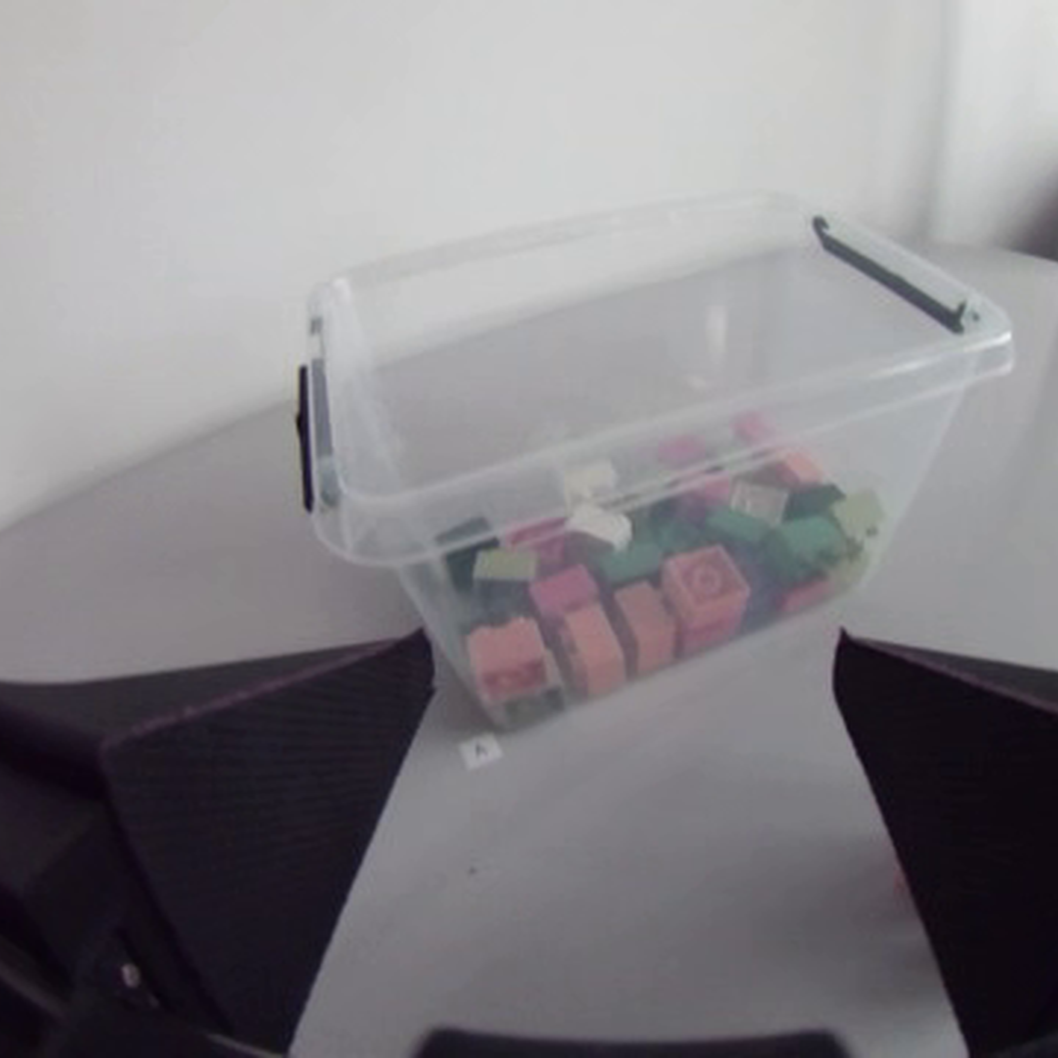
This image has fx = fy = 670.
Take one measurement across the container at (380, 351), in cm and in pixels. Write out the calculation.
Physical size ≈ 23.5 cm
Opposite edges: (608, 215), (716, 648)
Size in pixels = √((716 − 608)² + (648 − 215)²) = 446 px
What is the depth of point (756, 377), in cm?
42.9
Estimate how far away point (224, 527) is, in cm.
41.8
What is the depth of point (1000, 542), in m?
0.39
